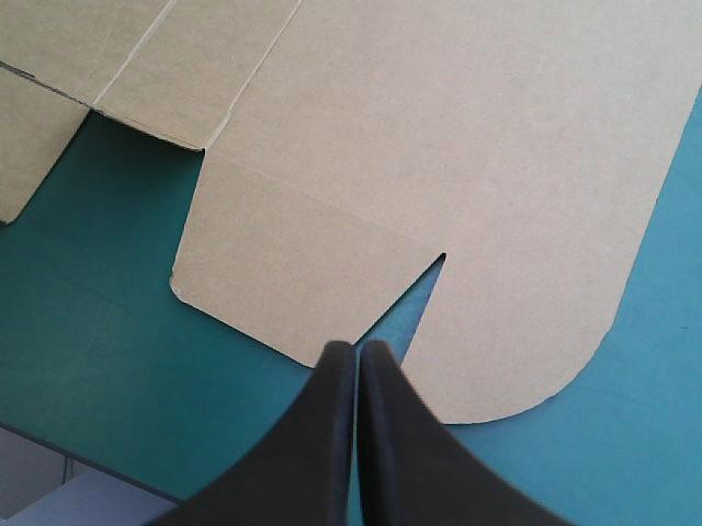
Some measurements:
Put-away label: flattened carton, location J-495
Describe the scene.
A flat sheet of brown cardboard with creases, flaps and a narrow notch lies on a blue-green surface. Two dark gripper fingers reach in from the bottom of the view. A greyish area shows in the lower left corner.

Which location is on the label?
J-495

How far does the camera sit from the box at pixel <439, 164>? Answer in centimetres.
About 35.5 cm.

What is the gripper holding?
Nothing that can be seen

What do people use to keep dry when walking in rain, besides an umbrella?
A raincoat

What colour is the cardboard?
The cardboard is light brown.

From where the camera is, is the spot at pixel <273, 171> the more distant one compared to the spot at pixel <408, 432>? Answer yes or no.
Yes.

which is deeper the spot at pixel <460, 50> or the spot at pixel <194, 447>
The spot at pixel <460, 50>.

